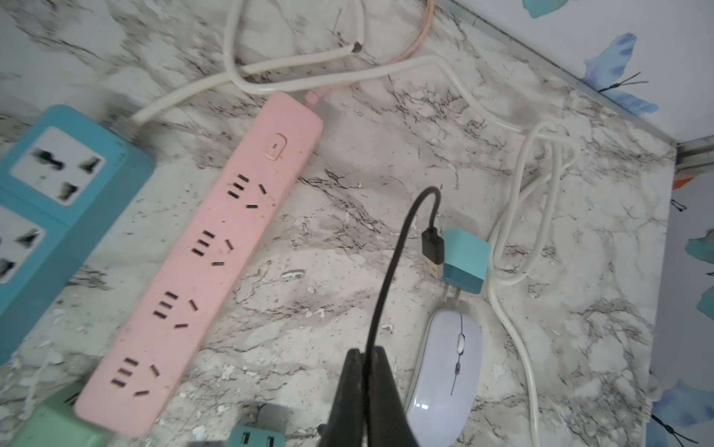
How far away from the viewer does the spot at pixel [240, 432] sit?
approx. 18.2 centimetres
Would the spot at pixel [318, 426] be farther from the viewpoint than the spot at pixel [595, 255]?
no
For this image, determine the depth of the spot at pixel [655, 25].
approx. 25.0 centimetres
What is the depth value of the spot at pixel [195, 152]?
approx. 19.3 centimetres
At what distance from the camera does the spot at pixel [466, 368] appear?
approx. 21.6 centimetres
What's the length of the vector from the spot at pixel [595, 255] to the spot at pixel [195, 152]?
approx. 42.2 centimetres
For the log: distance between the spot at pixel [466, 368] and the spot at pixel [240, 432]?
approx. 18.5 centimetres
